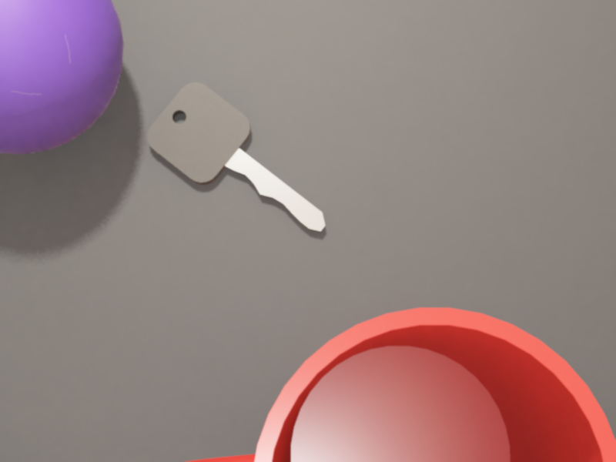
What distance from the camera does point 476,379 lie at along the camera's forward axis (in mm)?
277

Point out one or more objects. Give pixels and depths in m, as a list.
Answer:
- key [219, 148]: 0.289 m

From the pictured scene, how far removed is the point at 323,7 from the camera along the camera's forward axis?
0.979 feet

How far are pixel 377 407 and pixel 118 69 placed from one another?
0.11 metres

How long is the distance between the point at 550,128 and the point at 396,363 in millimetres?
81

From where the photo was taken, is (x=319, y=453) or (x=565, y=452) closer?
(x=565, y=452)

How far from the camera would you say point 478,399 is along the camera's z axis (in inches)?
10.89

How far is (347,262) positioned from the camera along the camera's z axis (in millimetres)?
287

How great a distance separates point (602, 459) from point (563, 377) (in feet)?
0.05

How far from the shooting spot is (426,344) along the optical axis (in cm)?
25.6

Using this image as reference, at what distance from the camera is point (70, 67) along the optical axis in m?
0.25

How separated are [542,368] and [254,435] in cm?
11.6

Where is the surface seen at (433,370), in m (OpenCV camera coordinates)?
(0.034, 0.038, 0.278)

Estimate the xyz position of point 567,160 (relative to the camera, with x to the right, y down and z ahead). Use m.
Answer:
(0.074, -0.020, 0.290)

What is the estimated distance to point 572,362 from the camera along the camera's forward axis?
28.1 centimetres

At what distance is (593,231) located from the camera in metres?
0.29

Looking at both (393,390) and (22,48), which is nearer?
(22,48)

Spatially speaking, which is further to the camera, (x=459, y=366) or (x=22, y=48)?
(x=459, y=366)
